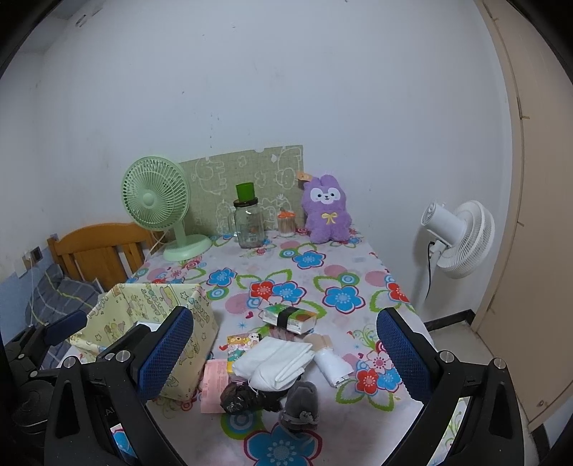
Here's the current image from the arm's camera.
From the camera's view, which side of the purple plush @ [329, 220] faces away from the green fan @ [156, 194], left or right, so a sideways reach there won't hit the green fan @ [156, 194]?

Right

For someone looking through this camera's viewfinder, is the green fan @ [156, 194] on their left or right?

Left

